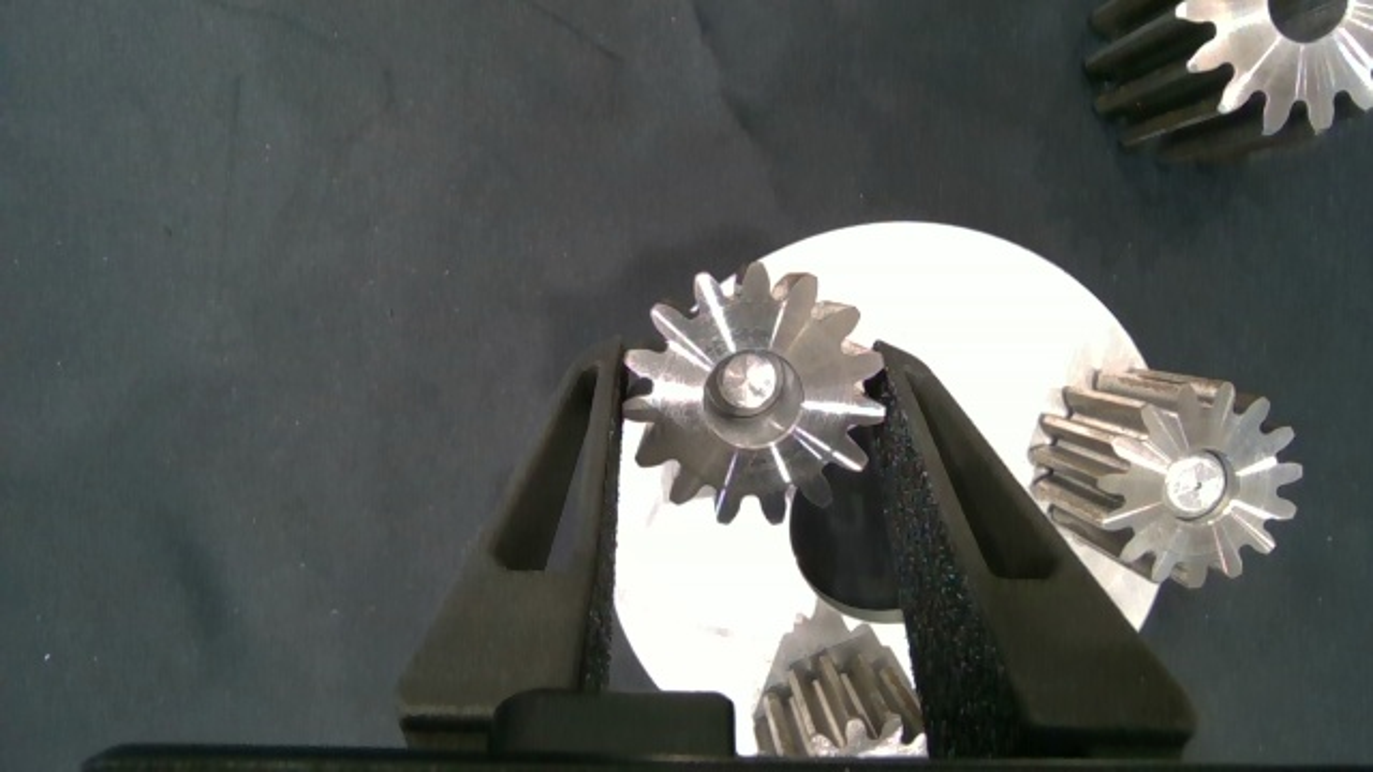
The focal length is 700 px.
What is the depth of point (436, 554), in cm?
16.8
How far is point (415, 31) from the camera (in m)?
0.153
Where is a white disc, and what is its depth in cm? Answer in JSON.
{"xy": [960, 297], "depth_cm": 16.1}
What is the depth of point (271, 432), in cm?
16.2
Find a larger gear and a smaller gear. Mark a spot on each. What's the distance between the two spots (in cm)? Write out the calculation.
Larger gear: pixel (756, 404), depth: about 11.3 cm
Smaller gear: pixel (1165, 472), depth: about 13.7 cm
Gap in the image plane: about 8.5 cm
Depth gap = 13.7 - 11.3 = 2.4 cm
Straight-line distance = sqrt(gap in the image plane^2 + depth gap^2) = sqrt(8.5^2 + 2.4^2) = 8.8 cm
